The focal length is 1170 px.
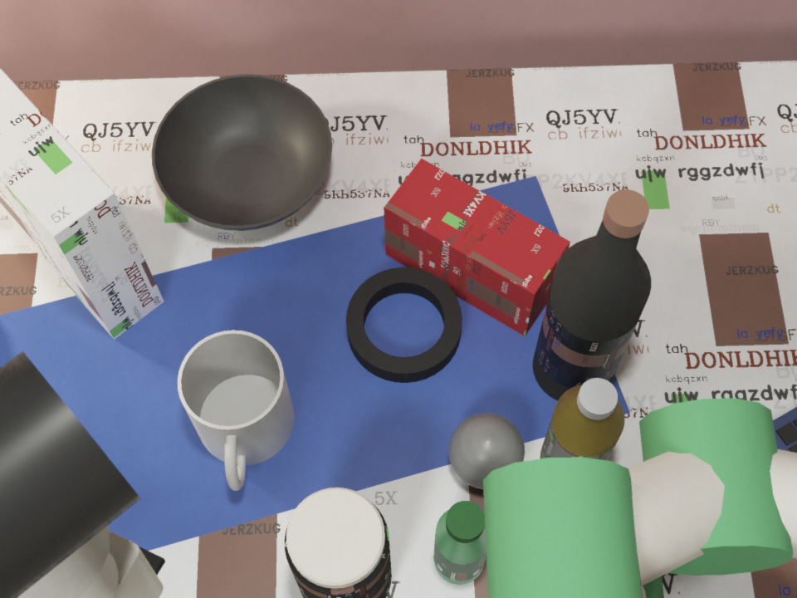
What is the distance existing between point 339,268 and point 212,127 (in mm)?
203

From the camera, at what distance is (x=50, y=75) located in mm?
1475

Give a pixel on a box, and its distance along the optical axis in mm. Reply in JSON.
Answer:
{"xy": [70, 216], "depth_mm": 924}

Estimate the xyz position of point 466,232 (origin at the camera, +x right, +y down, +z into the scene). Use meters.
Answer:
(0.061, -0.059, 1.044)

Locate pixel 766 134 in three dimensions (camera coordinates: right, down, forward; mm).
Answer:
(378, -169, 1197)

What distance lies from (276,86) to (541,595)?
69.8 cm

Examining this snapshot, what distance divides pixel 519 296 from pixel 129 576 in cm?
49.6

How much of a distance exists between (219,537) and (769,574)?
47.9 cm

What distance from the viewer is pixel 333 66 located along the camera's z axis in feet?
4.830

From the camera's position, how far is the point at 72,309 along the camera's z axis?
1120 millimetres

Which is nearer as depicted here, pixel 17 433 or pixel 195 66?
pixel 17 433

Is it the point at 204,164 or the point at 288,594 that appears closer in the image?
the point at 288,594

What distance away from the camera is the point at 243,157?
3.891 ft

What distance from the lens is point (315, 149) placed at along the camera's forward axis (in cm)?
116.6

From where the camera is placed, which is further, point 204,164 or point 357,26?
point 357,26

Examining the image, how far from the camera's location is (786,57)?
148.2cm

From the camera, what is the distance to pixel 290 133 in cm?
118.6

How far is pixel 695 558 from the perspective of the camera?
720mm

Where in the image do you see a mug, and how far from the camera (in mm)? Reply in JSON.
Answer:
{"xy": [237, 395], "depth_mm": 1077}
